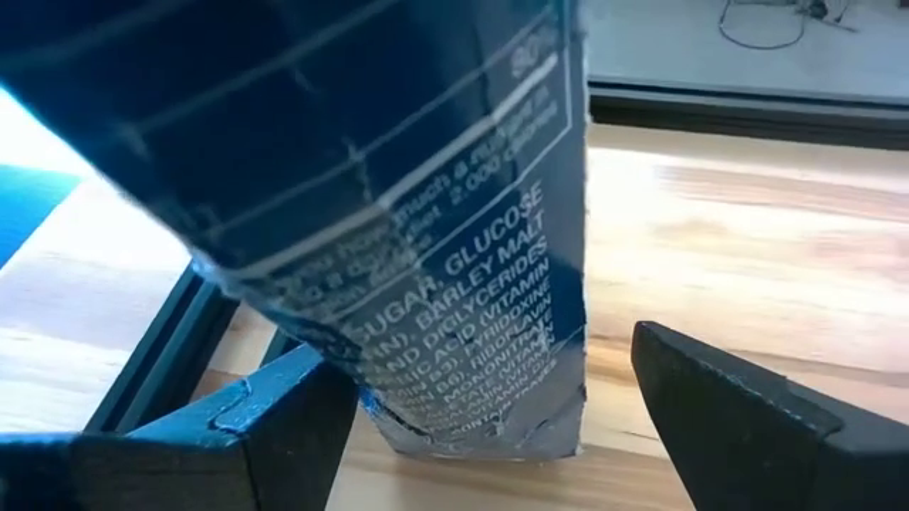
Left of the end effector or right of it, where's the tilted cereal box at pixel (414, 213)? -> left
